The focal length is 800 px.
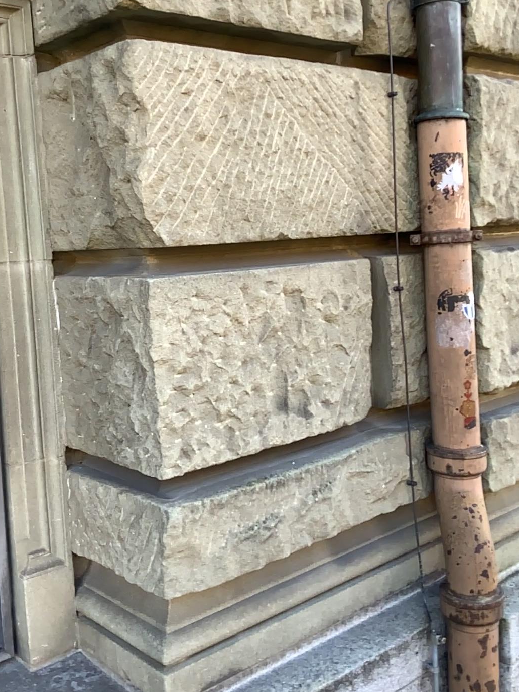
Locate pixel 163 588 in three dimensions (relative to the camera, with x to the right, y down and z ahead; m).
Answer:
(-0.21, 0.54, 1.83)

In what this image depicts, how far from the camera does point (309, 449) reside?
2104mm

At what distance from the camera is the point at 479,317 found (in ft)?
7.47

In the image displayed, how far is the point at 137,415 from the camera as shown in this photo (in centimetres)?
182

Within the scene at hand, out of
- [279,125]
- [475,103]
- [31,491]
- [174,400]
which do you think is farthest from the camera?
[475,103]

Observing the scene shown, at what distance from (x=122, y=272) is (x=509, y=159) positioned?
123 centimetres

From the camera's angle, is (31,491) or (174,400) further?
(31,491)

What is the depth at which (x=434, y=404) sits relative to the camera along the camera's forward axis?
7.44ft

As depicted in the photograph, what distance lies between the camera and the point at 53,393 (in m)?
2.07

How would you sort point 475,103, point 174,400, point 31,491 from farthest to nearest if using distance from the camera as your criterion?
1. point 475,103
2. point 31,491
3. point 174,400

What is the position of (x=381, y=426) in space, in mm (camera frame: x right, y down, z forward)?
(342, 226, 2238)

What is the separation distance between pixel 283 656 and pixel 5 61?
164 cm

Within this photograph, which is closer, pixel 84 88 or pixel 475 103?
pixel 84 88

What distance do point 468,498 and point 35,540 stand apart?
1.15 m

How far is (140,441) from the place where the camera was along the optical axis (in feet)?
5.98

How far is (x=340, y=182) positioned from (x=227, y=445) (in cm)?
74

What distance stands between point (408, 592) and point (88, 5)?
1.77 m

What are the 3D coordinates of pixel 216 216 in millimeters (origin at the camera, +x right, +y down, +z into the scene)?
(-100, -298, 1814)

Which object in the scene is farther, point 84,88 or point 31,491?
point 31,491

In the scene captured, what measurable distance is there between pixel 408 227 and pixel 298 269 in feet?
1.50

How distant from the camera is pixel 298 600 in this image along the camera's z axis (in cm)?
211

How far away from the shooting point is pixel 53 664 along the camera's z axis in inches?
82.6

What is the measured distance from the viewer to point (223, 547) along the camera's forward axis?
73.4 inches
